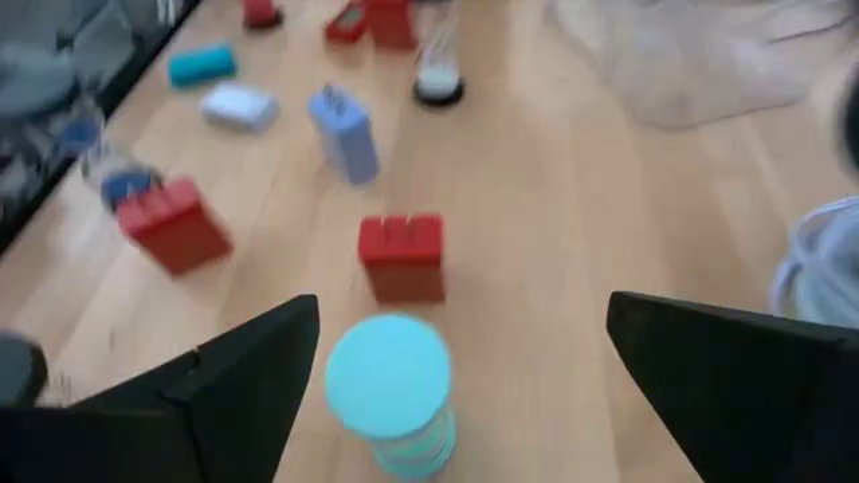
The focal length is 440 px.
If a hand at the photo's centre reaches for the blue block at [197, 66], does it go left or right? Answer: left
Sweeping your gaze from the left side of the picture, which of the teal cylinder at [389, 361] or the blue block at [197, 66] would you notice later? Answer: the teal cylinder
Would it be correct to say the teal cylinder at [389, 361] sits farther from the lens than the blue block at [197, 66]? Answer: no
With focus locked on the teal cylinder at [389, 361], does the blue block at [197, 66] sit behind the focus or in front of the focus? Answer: behind the focus
